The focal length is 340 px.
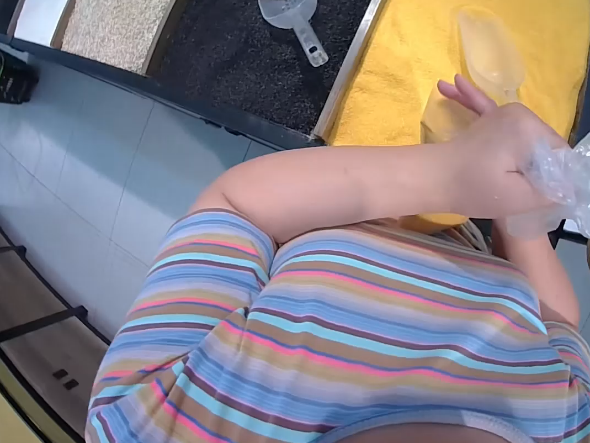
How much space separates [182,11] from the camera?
54.5cm

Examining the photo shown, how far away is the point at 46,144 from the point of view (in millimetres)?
1711

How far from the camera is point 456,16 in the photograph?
0.443 m

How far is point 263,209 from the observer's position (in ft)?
0.902

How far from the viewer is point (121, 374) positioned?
161mm

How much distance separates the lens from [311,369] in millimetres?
172

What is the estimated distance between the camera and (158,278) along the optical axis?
0.229 m

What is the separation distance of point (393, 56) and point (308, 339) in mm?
456

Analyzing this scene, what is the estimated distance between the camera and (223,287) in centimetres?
22.7

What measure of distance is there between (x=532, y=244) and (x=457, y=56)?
350 mm

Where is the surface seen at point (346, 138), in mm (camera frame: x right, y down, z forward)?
(82, -131, 525)

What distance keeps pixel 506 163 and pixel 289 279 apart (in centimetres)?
15.8

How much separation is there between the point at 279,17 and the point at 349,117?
203 mm

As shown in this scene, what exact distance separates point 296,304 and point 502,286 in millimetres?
169

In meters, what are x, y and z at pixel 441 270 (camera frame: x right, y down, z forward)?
(0.112, 0.039, 0.243)

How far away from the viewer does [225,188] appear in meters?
0.295

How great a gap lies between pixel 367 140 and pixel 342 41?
17.4 cm

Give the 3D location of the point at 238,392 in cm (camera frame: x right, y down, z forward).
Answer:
(-3.0, 8.9, 16.0)
